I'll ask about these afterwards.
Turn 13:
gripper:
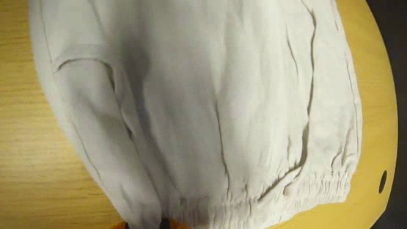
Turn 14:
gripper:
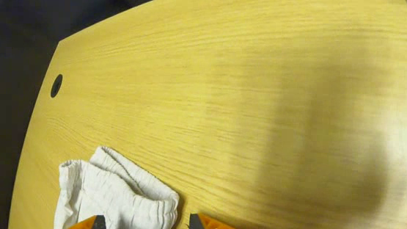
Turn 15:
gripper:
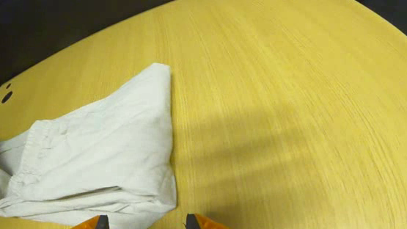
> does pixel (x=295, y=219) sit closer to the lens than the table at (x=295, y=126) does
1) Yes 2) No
1) Yes
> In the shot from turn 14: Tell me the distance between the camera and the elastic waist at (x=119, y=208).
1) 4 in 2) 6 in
2) 6 in
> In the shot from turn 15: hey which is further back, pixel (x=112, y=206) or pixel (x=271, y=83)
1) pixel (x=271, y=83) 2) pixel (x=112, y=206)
1) pixel (x=271, y=83)
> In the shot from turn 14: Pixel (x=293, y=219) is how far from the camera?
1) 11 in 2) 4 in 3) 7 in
2) 4 in
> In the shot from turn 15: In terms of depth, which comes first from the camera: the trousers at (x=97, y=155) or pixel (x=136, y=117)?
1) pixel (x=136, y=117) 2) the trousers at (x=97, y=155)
2) the trousers at (x=97, y=155)
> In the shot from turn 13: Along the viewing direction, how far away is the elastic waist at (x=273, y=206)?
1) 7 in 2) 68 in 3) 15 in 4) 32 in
1) 7 in
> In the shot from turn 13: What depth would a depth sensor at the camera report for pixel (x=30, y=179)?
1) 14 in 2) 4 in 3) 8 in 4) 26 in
2) 4 in
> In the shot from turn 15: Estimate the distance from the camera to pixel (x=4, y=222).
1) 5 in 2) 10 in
2) 10 in
